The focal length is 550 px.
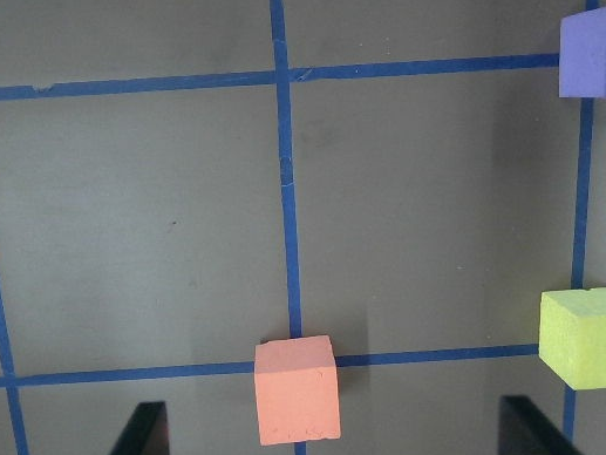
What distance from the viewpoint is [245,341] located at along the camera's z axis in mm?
460

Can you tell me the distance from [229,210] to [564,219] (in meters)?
0.27

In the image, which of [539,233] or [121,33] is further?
[539,233]

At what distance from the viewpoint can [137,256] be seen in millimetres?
440

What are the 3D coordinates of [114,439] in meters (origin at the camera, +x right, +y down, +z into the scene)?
(-0.165, 0.185, 0.476)

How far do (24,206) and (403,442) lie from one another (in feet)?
1.24

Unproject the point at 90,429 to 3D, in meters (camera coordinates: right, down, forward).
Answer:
(-0.184, 0.176, 0.473)

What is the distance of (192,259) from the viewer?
0.44m

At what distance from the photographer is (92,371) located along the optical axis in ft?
1.51

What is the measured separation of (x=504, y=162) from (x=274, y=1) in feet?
0.71

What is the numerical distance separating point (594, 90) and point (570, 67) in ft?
0.13

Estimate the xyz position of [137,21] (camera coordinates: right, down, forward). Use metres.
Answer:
(-0.123, -0.154, 0.400)

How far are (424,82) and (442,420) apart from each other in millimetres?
289

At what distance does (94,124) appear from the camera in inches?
16.36

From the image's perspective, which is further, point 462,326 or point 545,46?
point 462,326

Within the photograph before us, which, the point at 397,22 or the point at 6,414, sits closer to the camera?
the point at 397,22

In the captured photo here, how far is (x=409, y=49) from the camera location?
413mm

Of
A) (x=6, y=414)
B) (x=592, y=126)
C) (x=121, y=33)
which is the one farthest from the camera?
(x=6, y=414)

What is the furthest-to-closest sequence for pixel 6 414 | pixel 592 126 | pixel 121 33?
pixel 6 414
pixel 592 126
pixel 121 33

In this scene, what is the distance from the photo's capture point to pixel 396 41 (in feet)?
1.35

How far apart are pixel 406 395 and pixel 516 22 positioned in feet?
1.03

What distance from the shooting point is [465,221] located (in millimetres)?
445

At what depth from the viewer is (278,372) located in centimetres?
40.5
